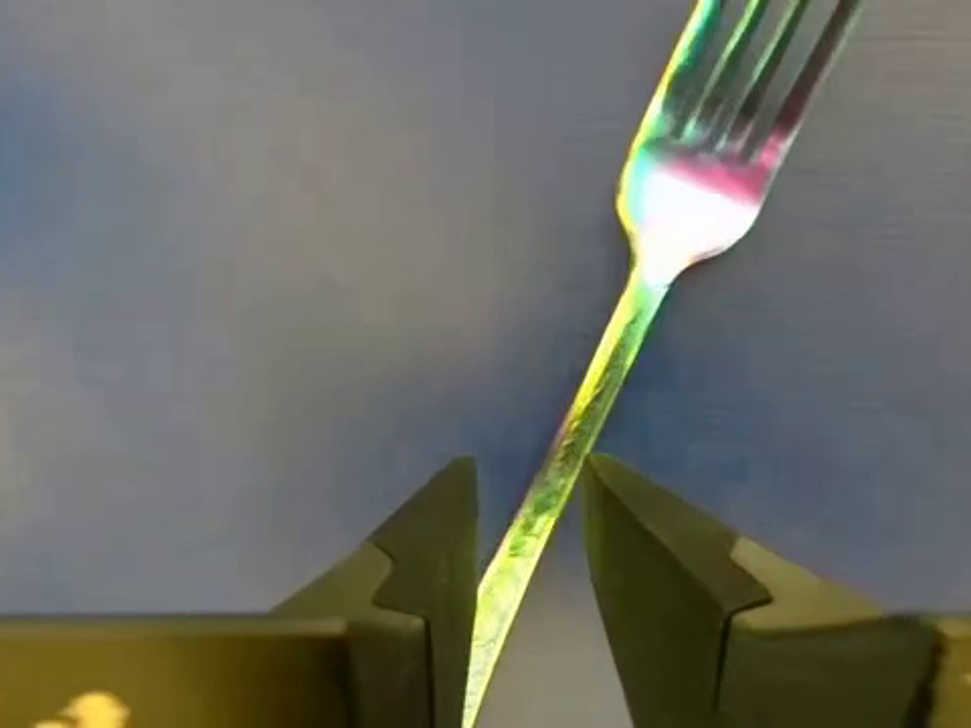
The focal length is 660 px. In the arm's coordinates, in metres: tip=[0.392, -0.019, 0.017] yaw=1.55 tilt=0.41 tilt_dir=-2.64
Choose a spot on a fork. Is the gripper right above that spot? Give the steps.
Fork: pixel (664, 223)
Going straight down, the gripper lands at: (539, 469)
Offset right in the image ~ 0.023 m
Offset up in the image ~ 0.045 m
Image right, in the arm's axes = (cos(yaw), sin(yaw)) = (cos(1.55), sin(1.55)) = (0.021, 1.000)
Image up, in the arm's axes = (-sin(yaw), cos(yaw)) = (-1.000, 0.021)
Move = offset right * image right + offset up * image up = 0.023 * (0.021, 1.000) + 0.045 * (-1.000, 0.021) = (-0.045, 0.024) m
Target = tip + move = (0.392, -0.019) + (-0.045, 0.024) = (0.347, 0.005) m
Length of the move = sqrt((-0.045)**2 + 0.024**2) = 0.051 m
Lined up (within 0.02 m)? 0.051 >= 0.02, so no
